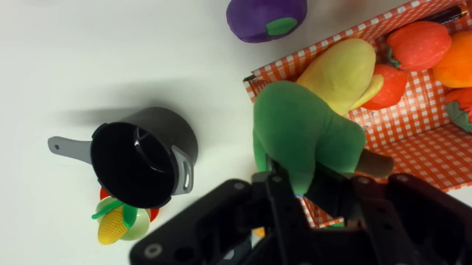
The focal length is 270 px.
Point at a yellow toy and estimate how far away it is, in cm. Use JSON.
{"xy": [341, 74], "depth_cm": 23.5}
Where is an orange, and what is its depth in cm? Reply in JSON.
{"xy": [457, 59], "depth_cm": 27.1}
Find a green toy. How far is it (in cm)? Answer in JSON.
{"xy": [295, 125], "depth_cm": 14.7}
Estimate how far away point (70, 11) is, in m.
0.354
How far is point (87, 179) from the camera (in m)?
0.438
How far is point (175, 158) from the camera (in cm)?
30.4
